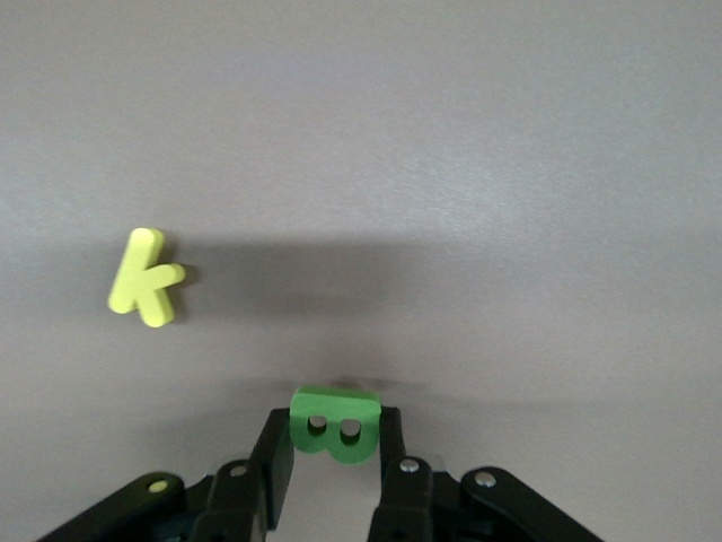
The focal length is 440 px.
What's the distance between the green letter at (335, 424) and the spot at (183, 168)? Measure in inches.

4.3

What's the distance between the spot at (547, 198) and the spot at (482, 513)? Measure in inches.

4.4

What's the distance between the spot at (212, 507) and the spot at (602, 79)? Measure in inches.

7.2

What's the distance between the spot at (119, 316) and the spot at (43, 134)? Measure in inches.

2.9

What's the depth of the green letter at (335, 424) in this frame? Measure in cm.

14.7

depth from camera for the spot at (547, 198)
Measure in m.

0.163

